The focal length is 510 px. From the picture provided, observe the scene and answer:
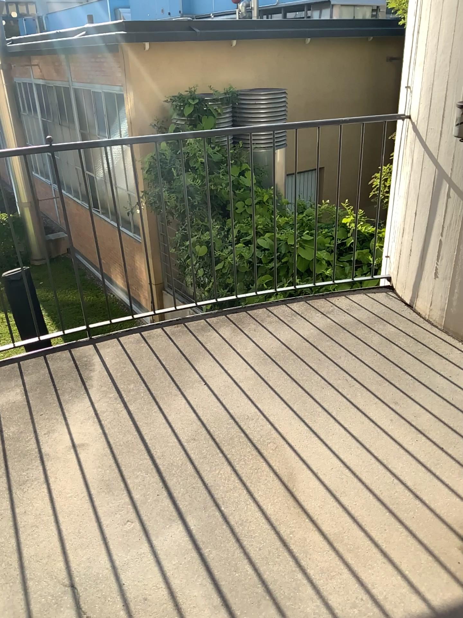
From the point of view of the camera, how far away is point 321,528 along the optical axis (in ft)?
5.50

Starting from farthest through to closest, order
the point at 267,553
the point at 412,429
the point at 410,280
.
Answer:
the point at 410,280
the point at 412,429
the point at 267,553

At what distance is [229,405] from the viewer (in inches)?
89.6

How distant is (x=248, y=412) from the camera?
87.8 inches

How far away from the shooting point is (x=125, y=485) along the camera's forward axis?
1869 millimetres

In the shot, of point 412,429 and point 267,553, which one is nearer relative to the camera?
point 267,553

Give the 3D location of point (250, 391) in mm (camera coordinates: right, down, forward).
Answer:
(84, 385, 2365)

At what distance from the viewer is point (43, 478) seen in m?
1.91

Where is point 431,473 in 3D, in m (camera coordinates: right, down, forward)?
(0.73, 0.61, 1.88)

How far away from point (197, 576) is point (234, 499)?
0.32m

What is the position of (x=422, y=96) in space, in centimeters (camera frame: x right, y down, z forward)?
(98, -109, 267)

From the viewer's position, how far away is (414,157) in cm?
283

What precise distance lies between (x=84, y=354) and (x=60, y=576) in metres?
1.29

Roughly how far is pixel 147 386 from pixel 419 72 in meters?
2.13

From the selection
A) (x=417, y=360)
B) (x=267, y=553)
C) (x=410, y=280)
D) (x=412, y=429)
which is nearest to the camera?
(x=267, y=553)

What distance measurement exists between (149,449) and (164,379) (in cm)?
49

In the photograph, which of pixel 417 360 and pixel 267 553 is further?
pixel 417 360

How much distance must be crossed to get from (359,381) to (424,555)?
0.93 m

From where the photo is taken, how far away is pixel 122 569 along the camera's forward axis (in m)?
1.56

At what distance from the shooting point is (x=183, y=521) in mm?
1718

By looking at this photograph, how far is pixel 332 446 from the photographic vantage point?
2031 millimetres

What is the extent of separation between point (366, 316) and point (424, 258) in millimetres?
447
